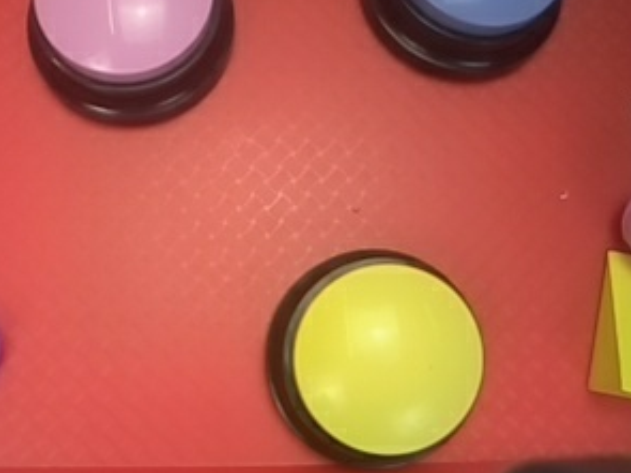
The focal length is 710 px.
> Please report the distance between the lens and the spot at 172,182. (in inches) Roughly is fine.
Approximately 13 inches.
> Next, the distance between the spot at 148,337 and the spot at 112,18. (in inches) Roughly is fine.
Approximately 5 inches.
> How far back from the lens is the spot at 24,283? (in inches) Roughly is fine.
Approximately 12 inches.
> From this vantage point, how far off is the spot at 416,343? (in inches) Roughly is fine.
Approximately 11 inches.
